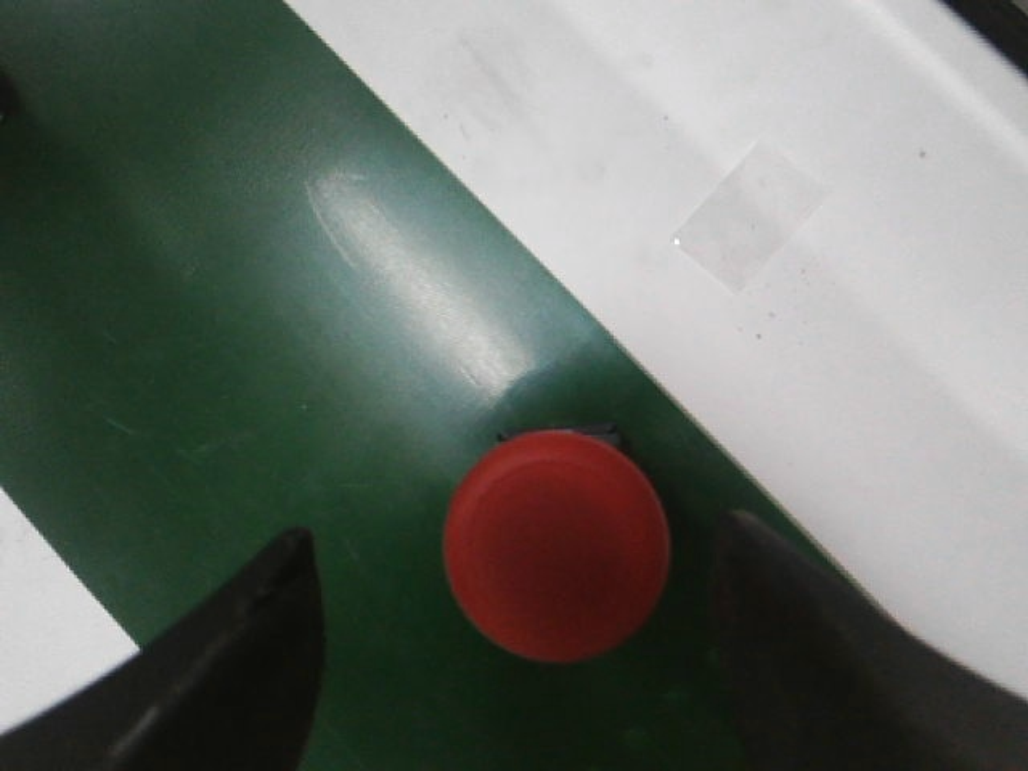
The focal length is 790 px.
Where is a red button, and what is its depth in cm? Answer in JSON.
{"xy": [554, 538], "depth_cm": 13.1}
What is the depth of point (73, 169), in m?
0.220
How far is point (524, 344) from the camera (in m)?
0.206
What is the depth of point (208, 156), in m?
0.217
